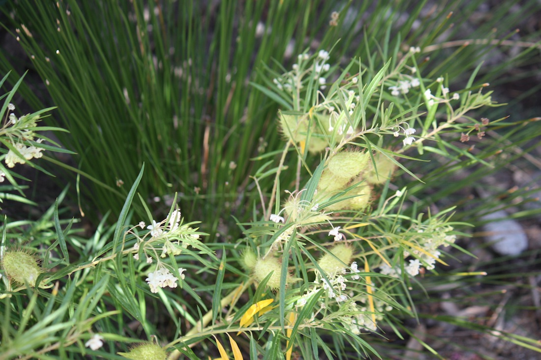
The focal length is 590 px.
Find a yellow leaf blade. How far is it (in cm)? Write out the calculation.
Position in the image: (370, 291)
Opposite edges: (365, 261), (374, 323)
Apparent size = √((374 − 365)² + (323 − 261)²) = 63 px
Real size ≈ 7.3 cm
Distance from the camera = focal length × real size / apparent size = 590 × 7.3 / 63 = 68.4 cm
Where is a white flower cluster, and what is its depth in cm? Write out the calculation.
Position in the image: (428, 247)
Opposite edges: (389, 275), (450, 226)
Apparent size = √((450 − 389)² + (275 − 226)²) = 78 px
Real size ≈ 9.4 cm
Distance from the camera = focal length × real size / apparent size = 590 × 9.4 / 78 = 71.1 cm
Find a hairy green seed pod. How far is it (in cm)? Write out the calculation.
Position in the image: (145, 352)
Opposite edges: (117, 353), (165, 352)
Apparent size = √((165 − 117)² + (353 − 352)²) = 48 px
Real size ≈ 5.0 cm
Distance from the camera = focal length × real size / apparent size = 590 × 5.0 / 48 = 61.5 cm
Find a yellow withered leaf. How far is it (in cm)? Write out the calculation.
Position in the image: (254, 311)
Opposite edges: (240, 323), (273, 299)
Apparent size = √((273 − 240)² + (323 − 299)²) = 41 px
Real size ≈ 4.4 cm
Distance from the camera = focal length × real size / apparent size = 590 × 4.4 / 41 = 63.3 cm
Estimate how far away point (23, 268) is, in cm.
60.4
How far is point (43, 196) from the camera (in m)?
1.011
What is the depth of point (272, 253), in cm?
68.9
